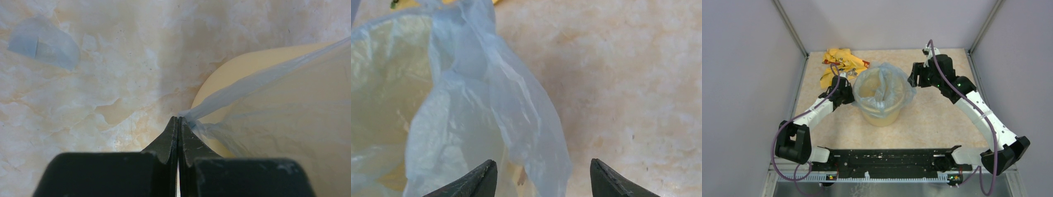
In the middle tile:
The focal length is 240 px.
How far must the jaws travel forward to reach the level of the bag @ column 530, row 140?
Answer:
0.036 m
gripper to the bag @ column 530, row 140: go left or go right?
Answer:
Left
